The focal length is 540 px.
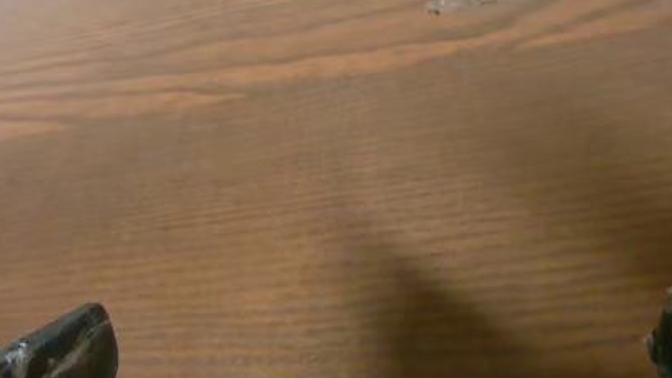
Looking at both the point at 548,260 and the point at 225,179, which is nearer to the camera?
the point at 548,260

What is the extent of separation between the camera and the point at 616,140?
7.98 inches

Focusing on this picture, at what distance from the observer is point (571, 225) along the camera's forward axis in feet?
0.621

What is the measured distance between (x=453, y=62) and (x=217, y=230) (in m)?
0.133

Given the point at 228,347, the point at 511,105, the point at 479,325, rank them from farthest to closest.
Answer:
the point at 511,105, the point at 228,347, the point at 479,325

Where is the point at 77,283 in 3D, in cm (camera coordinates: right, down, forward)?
(-11.1, 4.1, 24.3)

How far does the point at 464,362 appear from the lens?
17.5 cm

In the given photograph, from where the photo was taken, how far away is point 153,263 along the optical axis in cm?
23.7

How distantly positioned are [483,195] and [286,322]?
0.088 m

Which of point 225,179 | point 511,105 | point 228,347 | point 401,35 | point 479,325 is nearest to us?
point 479,325

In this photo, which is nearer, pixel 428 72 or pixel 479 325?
pixel 479 325

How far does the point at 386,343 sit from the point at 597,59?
15.3cm

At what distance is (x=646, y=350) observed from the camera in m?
0.160

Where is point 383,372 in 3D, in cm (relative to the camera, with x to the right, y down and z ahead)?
(1.6, 6.0, 18.2)

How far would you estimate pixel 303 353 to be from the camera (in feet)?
0.637

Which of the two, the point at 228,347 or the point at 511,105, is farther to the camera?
the point at 511,105

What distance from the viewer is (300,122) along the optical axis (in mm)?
260

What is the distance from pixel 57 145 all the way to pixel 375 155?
18.4 cm

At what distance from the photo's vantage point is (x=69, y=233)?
0.862ft

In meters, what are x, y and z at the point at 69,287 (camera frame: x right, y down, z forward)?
(-0.115, 0.042, 0.244)

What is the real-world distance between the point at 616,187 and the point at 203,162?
18.1 cm

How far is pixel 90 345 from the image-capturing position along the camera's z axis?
0.091 m

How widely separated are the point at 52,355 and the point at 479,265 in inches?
5.68
